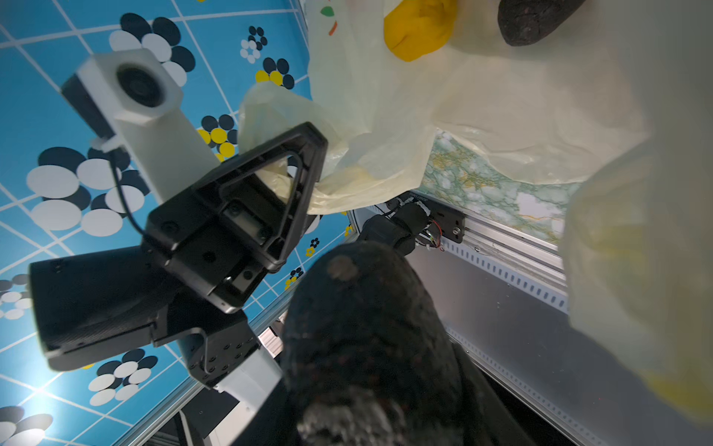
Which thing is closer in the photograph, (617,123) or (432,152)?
(617,123)

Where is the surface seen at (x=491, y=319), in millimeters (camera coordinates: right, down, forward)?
(265, 222, 576)

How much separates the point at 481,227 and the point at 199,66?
56.3 cm

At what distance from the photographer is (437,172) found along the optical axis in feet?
1.43

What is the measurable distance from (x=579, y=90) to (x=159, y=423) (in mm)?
969

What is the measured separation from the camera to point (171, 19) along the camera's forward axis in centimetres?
39.5

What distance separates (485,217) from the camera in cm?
41.7

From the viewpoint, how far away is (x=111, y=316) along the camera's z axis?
15.7 cm

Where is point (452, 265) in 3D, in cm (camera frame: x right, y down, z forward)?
(17.2, 10.3, 56.3)

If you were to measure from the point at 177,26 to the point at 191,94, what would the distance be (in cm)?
9.3

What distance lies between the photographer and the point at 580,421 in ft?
1.81

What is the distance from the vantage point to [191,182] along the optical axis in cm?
15.8

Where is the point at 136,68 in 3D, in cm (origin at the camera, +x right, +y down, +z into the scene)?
(-13.0, -7.5, 13.4)

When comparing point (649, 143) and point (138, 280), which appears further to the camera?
point (649, 143)

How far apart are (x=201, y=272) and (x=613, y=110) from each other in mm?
355

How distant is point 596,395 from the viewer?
18.46 inches

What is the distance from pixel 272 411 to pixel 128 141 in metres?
0.16

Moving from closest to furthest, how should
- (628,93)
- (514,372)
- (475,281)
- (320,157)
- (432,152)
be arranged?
(320,157) → (628,93) → (432,152) → (475,281) → (514,372)

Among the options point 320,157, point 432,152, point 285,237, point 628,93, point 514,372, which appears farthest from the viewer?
point 514,372

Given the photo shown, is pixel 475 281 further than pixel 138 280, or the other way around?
pixel 475 281

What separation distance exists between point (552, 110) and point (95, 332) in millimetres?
417

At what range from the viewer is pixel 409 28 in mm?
252

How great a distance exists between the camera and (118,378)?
1.703 feet
